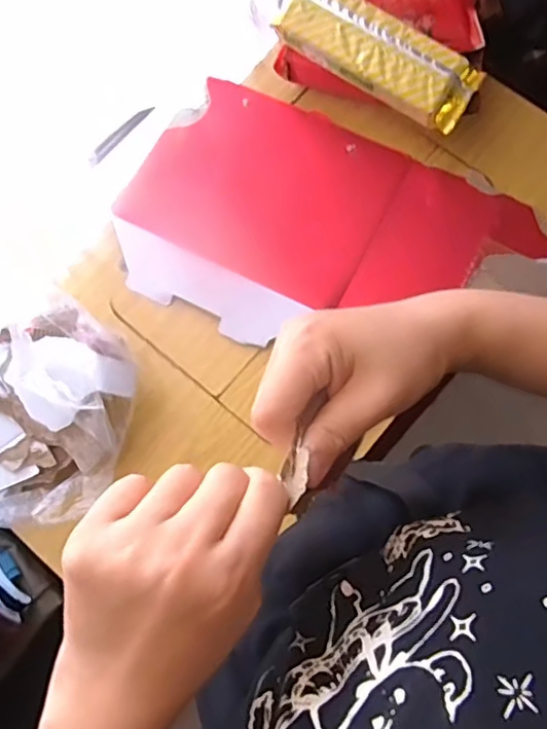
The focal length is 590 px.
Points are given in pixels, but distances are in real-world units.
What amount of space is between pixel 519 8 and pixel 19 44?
61.2 cm

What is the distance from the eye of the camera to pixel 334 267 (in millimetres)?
748

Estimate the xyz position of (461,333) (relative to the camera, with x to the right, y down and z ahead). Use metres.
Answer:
(0.095, -0.015, 0.297)

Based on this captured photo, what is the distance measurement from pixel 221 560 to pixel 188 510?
2.5cm

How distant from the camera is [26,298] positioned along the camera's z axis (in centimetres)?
80.0

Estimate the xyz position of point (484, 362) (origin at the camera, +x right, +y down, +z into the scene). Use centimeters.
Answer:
(11.0, -0.1, 30.5)

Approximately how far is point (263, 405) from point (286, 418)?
0.47 inches

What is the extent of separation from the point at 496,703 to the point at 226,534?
11.1 centimetres

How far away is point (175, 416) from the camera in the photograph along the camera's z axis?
26.92 inches

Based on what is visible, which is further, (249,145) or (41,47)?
(249,145)

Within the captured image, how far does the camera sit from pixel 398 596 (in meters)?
0.281

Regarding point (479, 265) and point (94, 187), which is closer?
point (479, 265)

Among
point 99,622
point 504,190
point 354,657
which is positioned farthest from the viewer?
point 504,190

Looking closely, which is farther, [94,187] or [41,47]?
[94,187]

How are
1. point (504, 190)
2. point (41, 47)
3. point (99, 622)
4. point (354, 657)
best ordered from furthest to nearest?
point (504, 190), point (41, 47), point (354, 657), point (99, 622)

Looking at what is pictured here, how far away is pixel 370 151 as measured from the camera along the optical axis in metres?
0.752

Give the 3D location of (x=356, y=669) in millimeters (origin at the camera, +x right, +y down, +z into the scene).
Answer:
(36, 131, 253)

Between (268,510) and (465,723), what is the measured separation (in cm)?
10.3

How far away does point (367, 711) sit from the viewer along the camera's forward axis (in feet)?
0.743

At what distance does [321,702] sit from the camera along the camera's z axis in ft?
0.817

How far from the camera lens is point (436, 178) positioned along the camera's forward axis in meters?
0.741

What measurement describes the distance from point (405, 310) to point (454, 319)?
0.083 feet

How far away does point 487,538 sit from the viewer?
277 mm
